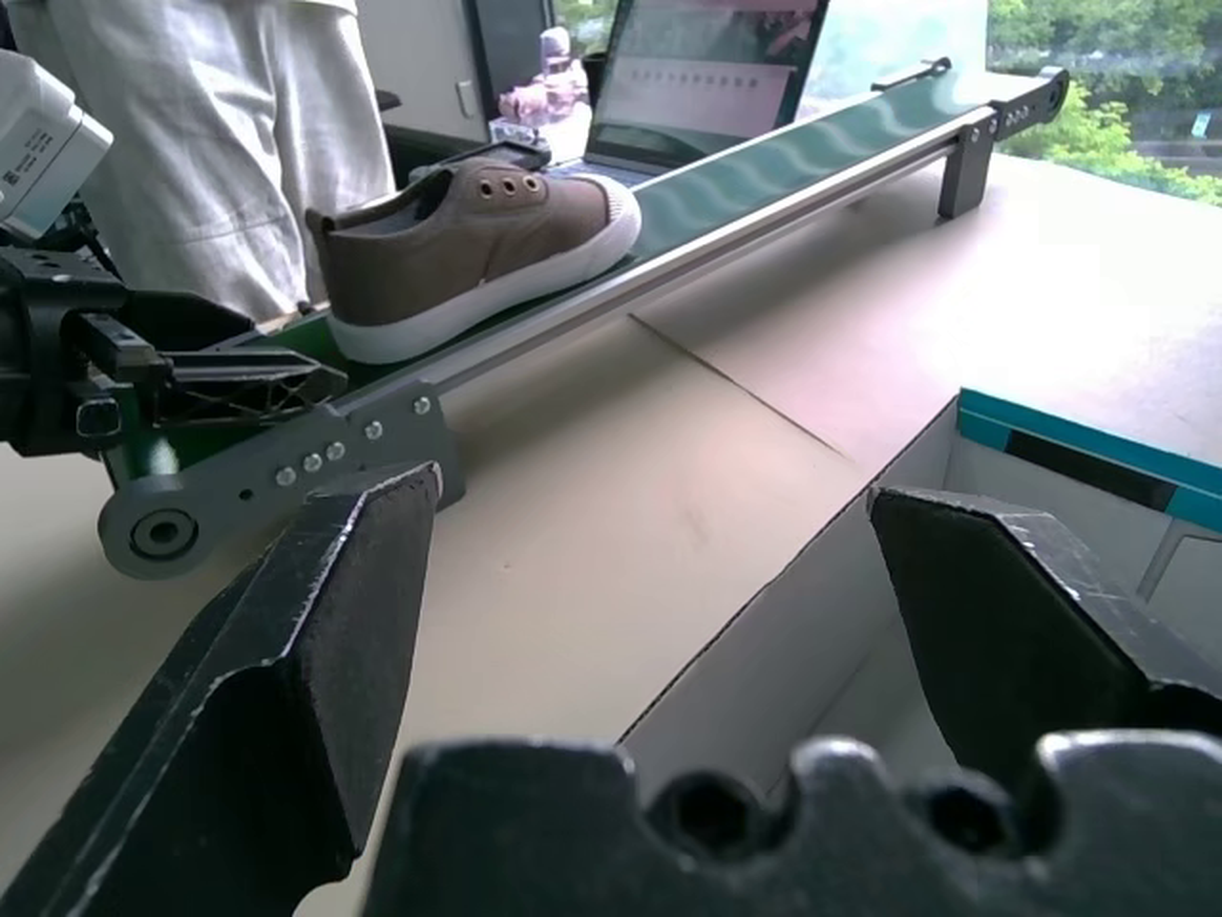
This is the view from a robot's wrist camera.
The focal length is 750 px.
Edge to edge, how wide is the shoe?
6.1 cm
